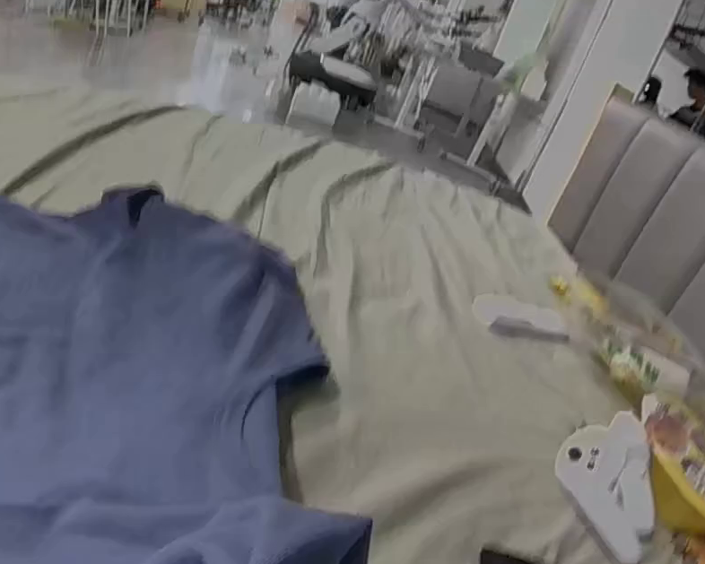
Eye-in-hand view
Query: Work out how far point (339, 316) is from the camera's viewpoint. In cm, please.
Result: 50.4 centimeters
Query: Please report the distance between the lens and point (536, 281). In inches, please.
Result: 32.1 inches
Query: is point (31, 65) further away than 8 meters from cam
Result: nope
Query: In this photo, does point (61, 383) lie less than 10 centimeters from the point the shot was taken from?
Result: nope
